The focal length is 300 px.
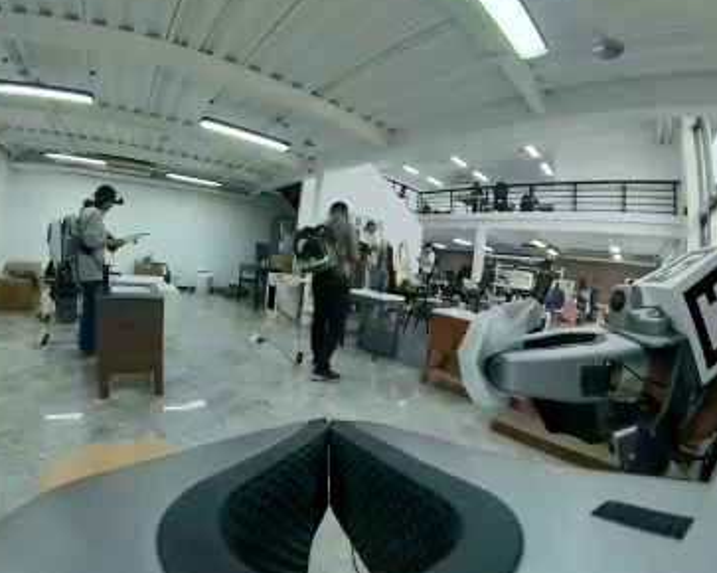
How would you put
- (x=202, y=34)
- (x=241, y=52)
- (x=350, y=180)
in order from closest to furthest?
1. (x=202, y=34)
2. (x=241, y=52)
3. (x=350, y=180)

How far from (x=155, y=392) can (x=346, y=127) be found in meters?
3.386

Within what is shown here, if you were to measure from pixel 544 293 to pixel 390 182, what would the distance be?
11.884ft

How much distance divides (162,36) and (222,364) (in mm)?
3149

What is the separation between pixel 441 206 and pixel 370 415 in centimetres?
468.6

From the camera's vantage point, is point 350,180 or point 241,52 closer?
point 241,52

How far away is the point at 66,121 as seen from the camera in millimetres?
2979

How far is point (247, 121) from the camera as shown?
144.90 inches

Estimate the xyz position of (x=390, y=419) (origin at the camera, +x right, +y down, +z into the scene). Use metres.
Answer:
(0.258, 1.035, 2.218)

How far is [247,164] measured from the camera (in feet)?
17.318

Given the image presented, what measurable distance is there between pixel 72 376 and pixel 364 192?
5017 mm

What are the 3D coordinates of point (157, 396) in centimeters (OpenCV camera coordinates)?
(-149.9, 84.7, 187.9)

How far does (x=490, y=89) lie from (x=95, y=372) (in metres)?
4.474

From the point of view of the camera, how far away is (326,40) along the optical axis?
80.51 inches

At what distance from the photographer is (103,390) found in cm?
161.5

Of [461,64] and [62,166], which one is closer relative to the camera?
[461,64]

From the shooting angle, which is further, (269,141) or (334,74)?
(269,141)

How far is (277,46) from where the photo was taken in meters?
2.109

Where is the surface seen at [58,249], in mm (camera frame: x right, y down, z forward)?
(-2629, -313, 1863)

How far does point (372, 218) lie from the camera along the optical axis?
5438mm

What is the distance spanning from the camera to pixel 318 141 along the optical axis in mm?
4319

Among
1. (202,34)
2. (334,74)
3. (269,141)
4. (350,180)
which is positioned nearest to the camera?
(202,34)

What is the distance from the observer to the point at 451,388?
2983mm
